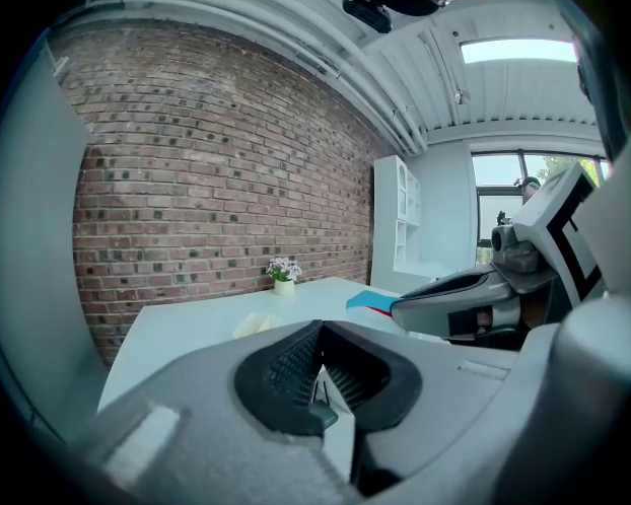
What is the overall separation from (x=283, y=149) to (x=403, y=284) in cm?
145.1

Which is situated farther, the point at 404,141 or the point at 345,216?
the point at 404,141

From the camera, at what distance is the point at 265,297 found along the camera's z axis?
2.449 ft

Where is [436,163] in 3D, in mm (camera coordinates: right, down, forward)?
(1855, -1354, 1762)

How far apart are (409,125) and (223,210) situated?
2.21 metres

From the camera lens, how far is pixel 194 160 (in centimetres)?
53.8

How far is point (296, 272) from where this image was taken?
0.79 m

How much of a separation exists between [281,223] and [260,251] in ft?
0.69

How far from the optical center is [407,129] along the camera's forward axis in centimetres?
162.6

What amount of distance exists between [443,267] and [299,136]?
2050mm

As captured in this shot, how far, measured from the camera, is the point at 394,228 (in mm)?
1336

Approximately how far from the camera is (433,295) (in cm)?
10.8

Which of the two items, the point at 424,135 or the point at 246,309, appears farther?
the point at 424,135

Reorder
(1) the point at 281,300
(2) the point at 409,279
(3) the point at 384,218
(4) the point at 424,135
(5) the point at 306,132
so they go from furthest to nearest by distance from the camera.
(4) the point at 424,135
(3) the point at 384,218
(2) the point at 409,279
(5) the point at 306,132
(1) the point at 281,300

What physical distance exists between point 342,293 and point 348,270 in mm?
551

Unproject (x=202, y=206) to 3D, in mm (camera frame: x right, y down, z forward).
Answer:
(-527, -212, 604)

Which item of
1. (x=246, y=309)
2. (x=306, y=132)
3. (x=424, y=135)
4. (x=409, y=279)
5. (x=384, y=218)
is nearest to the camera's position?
(x=246, y=309)

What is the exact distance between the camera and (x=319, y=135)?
0.99m

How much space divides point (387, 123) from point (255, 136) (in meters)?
1.71

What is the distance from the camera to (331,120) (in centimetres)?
104.6

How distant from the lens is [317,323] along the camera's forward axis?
102 mm

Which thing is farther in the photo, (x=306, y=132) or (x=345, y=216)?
(x=345, y=216)

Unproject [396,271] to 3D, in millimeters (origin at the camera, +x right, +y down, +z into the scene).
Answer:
(759, 181, 1340)
